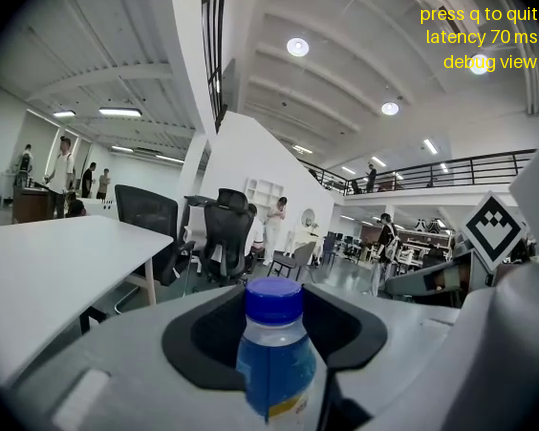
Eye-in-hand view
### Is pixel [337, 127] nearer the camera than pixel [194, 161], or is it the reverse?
I'd say pixel [194, 161].

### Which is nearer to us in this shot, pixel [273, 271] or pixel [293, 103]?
pixel [273, 271]

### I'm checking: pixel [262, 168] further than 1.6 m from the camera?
Yes

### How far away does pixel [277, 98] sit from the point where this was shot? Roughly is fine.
Looks like 5.2 m.

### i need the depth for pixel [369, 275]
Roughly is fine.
It's roughly 3.6 m from the lens.

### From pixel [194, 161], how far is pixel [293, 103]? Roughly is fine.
~5.3 m

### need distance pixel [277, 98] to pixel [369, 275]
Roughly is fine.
Approximately 7.5 m.

